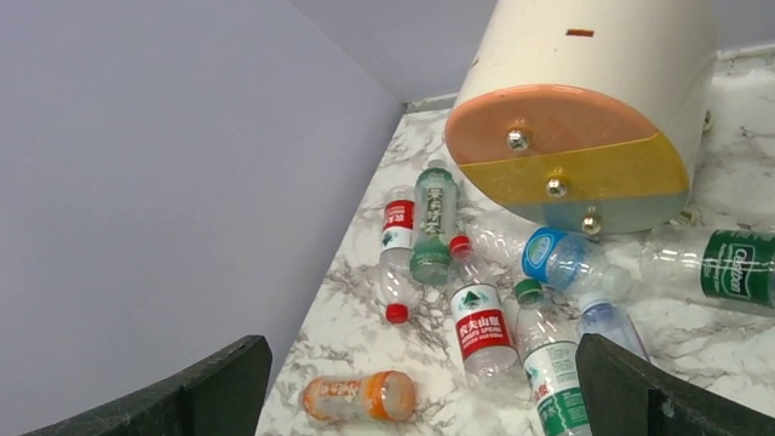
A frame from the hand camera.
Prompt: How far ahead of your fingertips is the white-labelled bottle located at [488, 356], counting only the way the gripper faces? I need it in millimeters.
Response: 224 mm

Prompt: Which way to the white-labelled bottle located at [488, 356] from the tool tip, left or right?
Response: right

